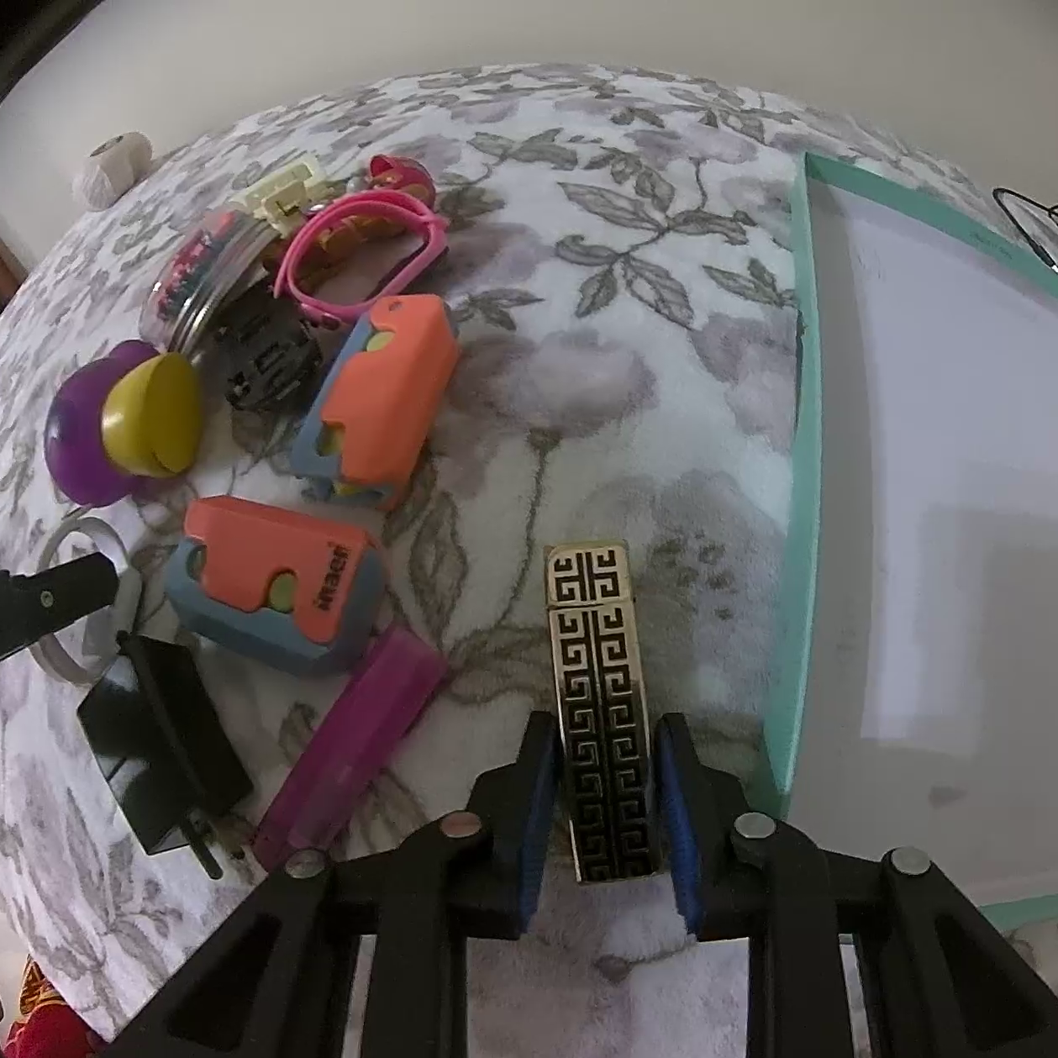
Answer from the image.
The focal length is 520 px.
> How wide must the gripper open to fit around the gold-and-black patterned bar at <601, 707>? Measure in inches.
~0.8in
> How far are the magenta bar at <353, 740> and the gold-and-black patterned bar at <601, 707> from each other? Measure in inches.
~2.5in
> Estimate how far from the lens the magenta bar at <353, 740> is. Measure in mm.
~115mm
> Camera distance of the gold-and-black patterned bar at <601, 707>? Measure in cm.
~11.3cm
